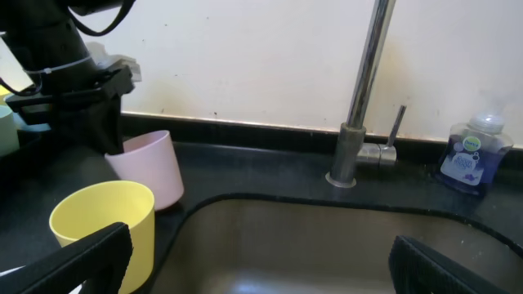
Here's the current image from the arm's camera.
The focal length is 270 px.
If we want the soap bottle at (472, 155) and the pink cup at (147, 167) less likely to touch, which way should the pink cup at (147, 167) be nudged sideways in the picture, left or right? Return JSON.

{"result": "left"}

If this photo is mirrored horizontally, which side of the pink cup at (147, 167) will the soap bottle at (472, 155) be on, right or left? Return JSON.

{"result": "left"}

